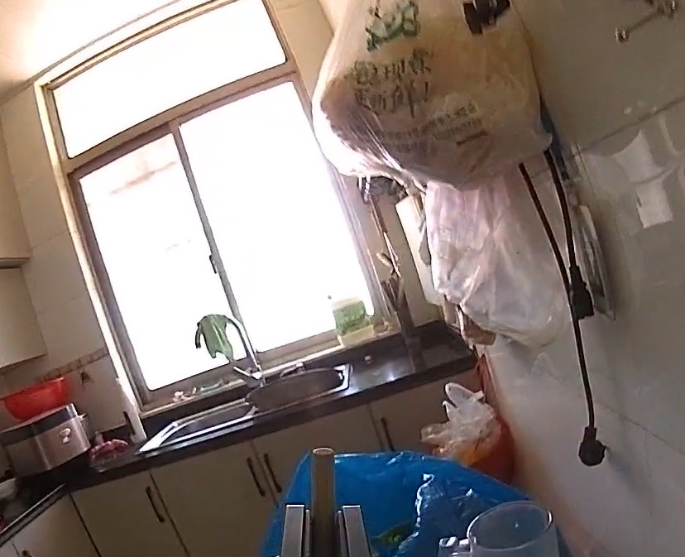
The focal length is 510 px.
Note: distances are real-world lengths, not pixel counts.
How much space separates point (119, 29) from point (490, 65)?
2230 mm

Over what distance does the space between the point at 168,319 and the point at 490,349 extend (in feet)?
4.822

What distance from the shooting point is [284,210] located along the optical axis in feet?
6.888

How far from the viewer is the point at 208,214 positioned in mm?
2119

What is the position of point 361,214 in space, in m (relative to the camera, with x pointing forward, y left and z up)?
(1.997, -0.074, 0.253)

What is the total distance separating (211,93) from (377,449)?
164.3 centimetres

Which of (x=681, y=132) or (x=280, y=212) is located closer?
(x=681, y=132)

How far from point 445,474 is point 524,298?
32.2 cm

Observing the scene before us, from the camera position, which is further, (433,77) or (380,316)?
(380,316)

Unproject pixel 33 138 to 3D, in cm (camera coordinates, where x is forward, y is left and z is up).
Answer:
(204.6, 143.2, 74.7)

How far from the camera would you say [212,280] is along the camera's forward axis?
6.974ft

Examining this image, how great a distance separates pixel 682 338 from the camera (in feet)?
1.190

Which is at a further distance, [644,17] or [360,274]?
[360,274]

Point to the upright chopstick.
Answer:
[321, 477]

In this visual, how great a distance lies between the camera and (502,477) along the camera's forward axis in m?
1.184

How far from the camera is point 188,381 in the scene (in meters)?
2.120

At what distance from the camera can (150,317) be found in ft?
7.035

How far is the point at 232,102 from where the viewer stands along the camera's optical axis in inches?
83.37
